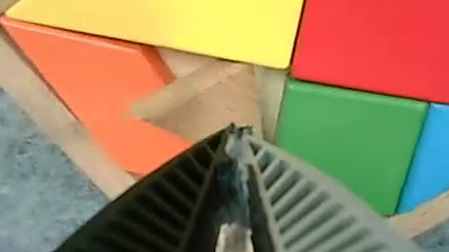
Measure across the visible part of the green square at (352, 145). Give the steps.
Real span ≈ 3.6 cm
Edge pixels: (276, 129), (412, 159)
Span in pixels = √((412 - 276)² + (159 - 129)²) = 139 px
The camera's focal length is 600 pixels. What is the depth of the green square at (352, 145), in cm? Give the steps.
Distance from the camera = focal length · real span / span in pixels = 600 · 3.6 / 139 = 15.5 cm
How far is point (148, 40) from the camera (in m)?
0.143
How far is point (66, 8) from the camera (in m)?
0.140
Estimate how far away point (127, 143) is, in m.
0.157
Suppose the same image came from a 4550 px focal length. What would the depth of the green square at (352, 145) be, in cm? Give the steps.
Distance from the camera = focal length · real span / span in pixels = 4550 · 3.6 / 139 = 117.8 cm
